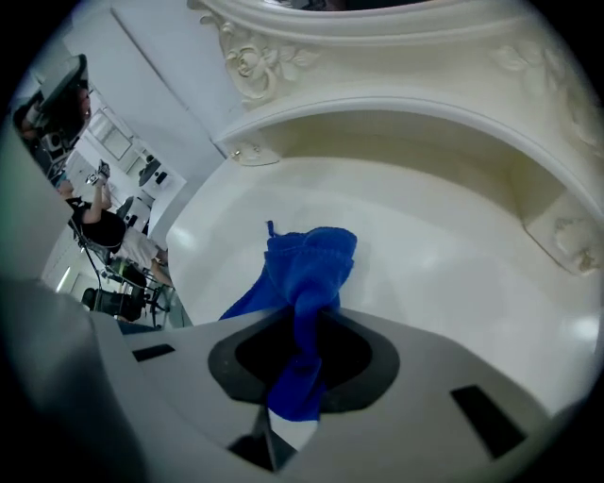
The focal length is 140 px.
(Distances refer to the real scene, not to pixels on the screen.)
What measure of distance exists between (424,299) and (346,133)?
0.28 meters

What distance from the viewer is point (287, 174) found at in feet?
0.74

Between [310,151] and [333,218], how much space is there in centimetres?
16.2

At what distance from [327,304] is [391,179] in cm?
15.6

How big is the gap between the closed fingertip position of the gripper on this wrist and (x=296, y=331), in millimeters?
19

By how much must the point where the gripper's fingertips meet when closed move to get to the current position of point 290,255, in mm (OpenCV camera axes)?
(-4, -40, 7)

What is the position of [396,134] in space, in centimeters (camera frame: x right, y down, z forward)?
(14.2, -16.0, 16.5)

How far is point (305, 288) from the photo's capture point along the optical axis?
101 mm

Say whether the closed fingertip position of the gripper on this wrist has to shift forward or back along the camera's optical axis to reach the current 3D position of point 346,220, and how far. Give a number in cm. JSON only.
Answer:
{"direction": "forward", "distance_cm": 4.1}

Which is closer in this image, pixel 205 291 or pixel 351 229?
pixel 351 229

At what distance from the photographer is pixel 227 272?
17.8cm

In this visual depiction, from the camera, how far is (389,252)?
4.61 inches

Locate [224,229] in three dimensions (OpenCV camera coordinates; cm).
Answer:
(-13.6, -1.7, 22.5)

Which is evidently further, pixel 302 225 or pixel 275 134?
pixel 275 134

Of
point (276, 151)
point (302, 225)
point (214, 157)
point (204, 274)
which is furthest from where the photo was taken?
point (214, 157)

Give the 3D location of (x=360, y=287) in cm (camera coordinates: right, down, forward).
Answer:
(4.8, 4.1, 11.4)

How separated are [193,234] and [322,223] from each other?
283 millimetres

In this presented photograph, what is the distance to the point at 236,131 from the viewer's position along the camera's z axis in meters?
0.20

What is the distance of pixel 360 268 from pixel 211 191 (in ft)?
1.30

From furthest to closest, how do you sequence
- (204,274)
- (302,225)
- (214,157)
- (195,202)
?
(214,157), (195,202), (204,274), (302,225)

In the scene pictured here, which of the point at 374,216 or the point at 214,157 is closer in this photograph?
the point at 374,216

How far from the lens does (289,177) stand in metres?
0.22

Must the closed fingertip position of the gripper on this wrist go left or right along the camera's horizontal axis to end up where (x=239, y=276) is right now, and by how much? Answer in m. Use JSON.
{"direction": "left", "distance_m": 0.074}

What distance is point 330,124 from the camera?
0.21m

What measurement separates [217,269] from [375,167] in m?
0.26

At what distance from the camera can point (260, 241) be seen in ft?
0.59

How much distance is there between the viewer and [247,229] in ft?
0.66
